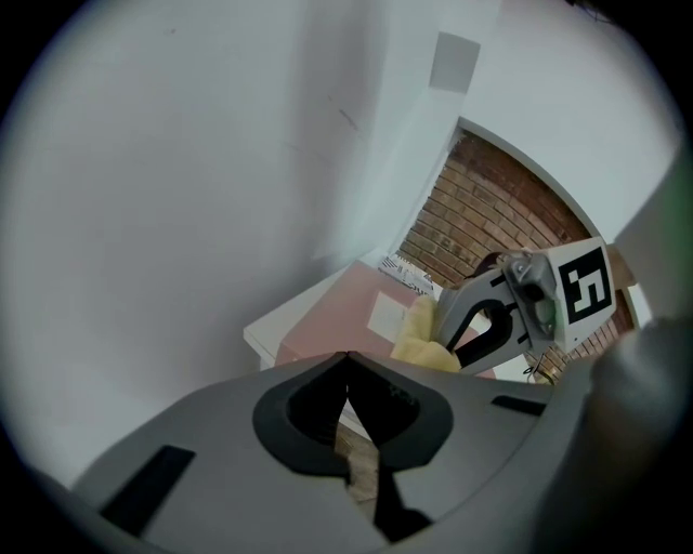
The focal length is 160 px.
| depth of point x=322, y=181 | 303mm. |
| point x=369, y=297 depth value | 238mm. |
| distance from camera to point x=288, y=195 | 254mm. |
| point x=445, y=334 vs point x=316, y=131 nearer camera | Point x=445, y=334. |
